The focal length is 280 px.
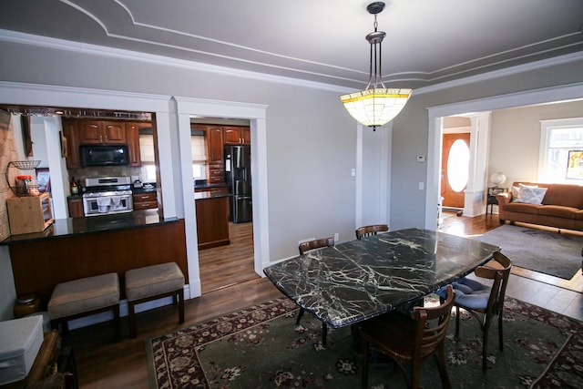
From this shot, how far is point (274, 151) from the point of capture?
12.0 ft

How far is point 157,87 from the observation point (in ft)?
9.34

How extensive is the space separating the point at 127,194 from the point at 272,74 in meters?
3.82

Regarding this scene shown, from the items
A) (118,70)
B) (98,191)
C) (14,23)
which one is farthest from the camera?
(98,191)

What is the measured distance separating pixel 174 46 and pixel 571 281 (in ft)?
17.0

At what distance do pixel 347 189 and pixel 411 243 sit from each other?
1857mm

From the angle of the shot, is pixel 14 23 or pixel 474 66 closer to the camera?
pixel 14 23

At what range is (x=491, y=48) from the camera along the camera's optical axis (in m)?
2.79

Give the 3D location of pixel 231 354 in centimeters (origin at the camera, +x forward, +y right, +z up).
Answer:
(227, -48, -129)

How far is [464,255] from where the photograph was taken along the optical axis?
2.35 m

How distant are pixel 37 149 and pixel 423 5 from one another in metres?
7.74

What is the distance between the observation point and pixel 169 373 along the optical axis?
208 cm

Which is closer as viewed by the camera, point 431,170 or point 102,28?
point 102,28

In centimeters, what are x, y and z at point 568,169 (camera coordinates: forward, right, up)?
(604, 593, 53)

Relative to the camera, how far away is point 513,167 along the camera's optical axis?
6.79 metres

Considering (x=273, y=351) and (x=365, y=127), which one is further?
(x=365, y=127)

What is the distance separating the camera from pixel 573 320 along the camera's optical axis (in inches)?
104

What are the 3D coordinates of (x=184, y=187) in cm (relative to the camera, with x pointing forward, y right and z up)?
(307, -116, 8)

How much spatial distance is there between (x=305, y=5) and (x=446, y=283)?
213 cm

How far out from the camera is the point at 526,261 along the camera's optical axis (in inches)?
161

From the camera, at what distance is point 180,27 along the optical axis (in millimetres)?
2250

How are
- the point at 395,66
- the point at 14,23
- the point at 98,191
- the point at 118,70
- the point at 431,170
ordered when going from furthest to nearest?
the point at 98,191 → the point at 431,170 → the point at 395,66 → the point at 118,70 → the point at 14,23

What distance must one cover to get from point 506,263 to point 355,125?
2.83m
